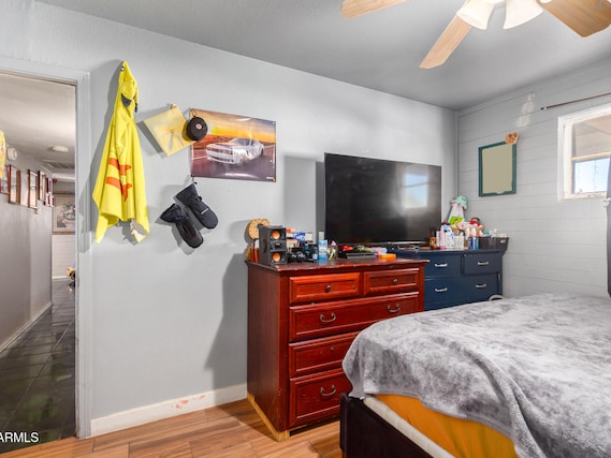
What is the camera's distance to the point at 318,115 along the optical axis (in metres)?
2.80

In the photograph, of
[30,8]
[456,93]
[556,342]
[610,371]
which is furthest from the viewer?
[456,93]

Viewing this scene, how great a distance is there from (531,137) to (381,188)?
62.7 inches

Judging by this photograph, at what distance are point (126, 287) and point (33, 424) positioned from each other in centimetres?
106

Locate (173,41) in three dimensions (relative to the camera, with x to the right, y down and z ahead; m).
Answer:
(-0.93, -1.32, 2.25)

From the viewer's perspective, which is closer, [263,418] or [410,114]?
[263,418]

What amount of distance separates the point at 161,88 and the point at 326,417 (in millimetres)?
2488

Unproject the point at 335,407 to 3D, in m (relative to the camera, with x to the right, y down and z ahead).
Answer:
(0.20, 1.16, 2.07)

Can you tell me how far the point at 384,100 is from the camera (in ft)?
10.4

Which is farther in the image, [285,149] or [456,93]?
[456,93]

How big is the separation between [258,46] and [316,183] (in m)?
1.14

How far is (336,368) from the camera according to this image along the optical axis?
81.4 inches

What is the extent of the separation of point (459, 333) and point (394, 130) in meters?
2.44

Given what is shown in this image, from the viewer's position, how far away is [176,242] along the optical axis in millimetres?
2261

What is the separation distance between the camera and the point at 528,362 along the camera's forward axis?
3.33 ft

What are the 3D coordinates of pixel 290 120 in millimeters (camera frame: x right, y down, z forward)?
(-126, -908, 2668)

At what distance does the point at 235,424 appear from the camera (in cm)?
211

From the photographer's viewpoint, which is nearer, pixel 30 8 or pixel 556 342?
pixel 556 342

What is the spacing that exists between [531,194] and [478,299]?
3.71ft

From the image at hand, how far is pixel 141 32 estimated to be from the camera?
2158 mm

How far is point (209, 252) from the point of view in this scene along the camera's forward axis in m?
2.36

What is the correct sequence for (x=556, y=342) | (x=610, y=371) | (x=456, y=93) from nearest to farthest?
(x=610, y=371), (x=556, y=342), (x=456, y=93)

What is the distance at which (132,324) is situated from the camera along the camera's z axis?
6.97 feet
